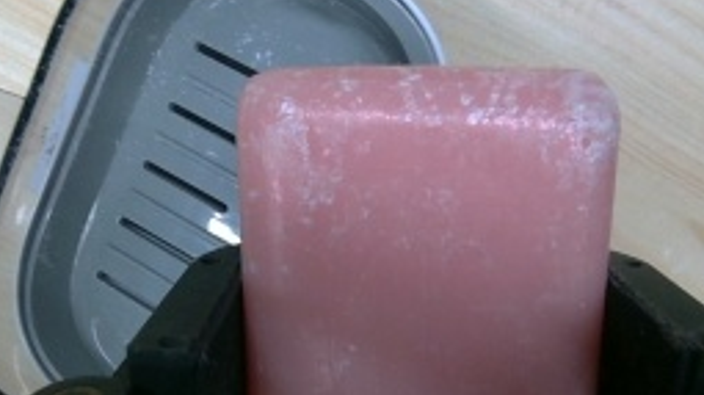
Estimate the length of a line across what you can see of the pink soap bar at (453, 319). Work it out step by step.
Physical span ≈ 4.6 cm
Opposite edges: (247, 319), (600, 319)
Apparent span = 600 - 247 = 353 px
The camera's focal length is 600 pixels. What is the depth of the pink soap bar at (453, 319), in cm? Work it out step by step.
Depth = focal length × physical span / apparent span = 600 × 4.6 / 353 = 7.8 cm
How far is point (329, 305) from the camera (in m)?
0.077
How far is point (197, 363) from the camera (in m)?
0.067
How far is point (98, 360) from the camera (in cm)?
15.7
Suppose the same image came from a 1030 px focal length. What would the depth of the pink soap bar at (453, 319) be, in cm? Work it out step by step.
Depth = focal length × physical span / apparent span = 1030 × 4.6 / 353 = 13.4 cm
